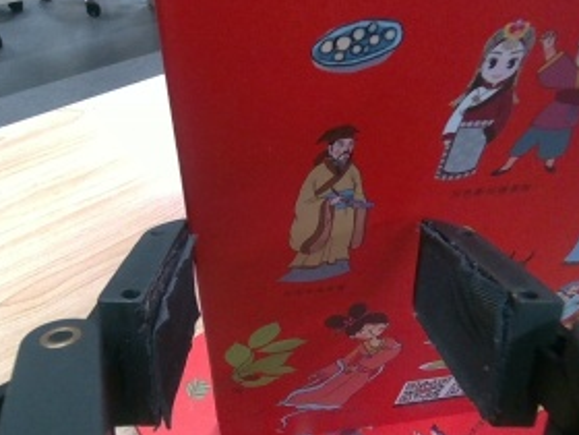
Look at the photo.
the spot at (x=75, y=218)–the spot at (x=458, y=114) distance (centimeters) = 28.5
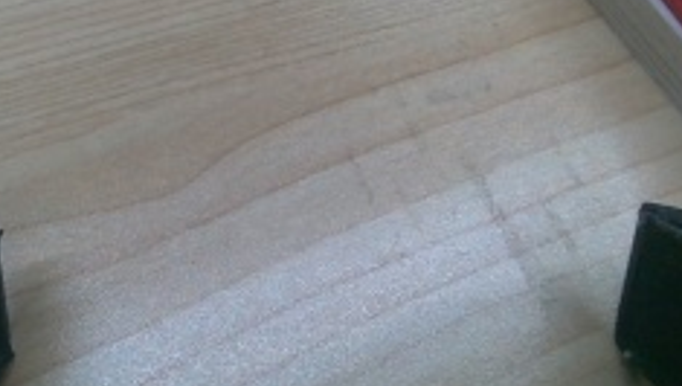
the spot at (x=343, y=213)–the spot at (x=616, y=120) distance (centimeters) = 5.4
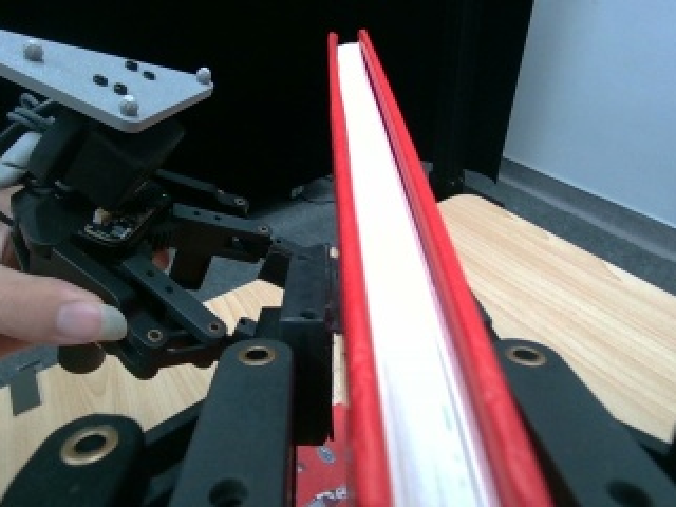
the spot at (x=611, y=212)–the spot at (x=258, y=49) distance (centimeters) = 122.7
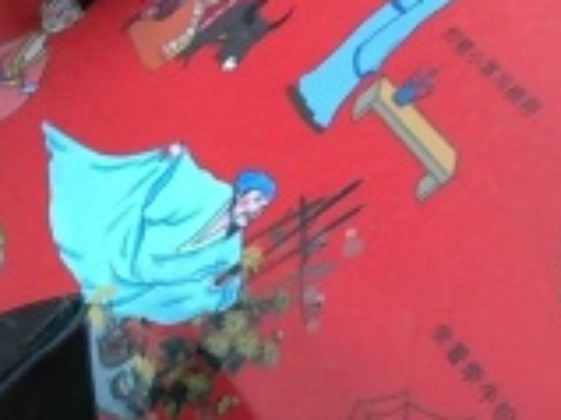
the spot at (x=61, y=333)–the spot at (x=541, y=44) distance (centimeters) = 6.1
